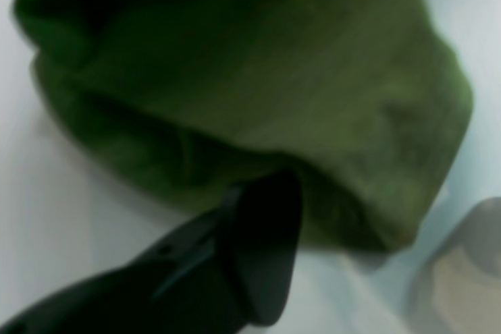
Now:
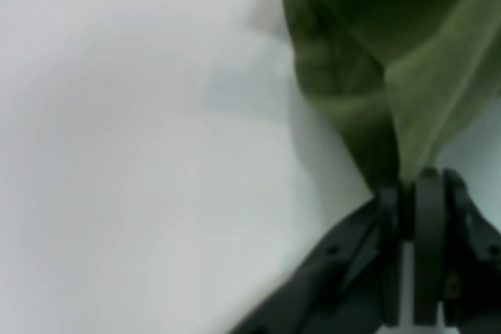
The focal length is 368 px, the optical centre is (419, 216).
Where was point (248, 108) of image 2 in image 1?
[49, 215]
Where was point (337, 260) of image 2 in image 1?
on the gripper
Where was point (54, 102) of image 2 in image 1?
out of view
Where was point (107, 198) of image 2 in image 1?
out of view
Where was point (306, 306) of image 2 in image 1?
on the gripper
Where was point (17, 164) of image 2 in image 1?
out of view
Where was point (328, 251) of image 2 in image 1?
on the gripper
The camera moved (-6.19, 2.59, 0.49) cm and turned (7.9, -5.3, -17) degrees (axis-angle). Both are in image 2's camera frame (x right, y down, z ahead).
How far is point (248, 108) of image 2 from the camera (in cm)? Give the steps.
Same point in image 1: (49, 215)
Lens distortion: too large to triangulate
Depth by eye ≈ 16.3 cm
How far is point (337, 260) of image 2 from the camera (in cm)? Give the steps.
Same point in image 1: it moves with the camera, so can't triangulate
Depth by eye ≈ 8.2 cm
